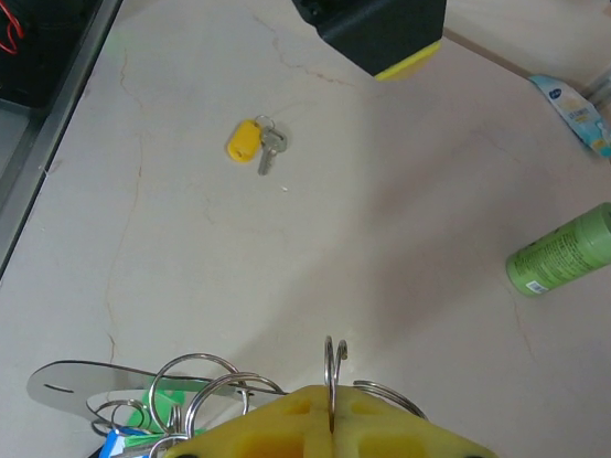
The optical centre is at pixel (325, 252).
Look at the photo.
Input: Along the camera axes (x right, y down, z forward), how far is the yellow key from the camera in each direction? Give signed values in cm.
Output: (-6.7, -9.1, 36.0)
Input: Taking the point where the gripper's fingers meet when closed as the origin, give the x, y, z location of the green cylindrical bottle in cm along the camera axes, x right, y down, z forward.
Output: (22.8, -4.5, 26.7)
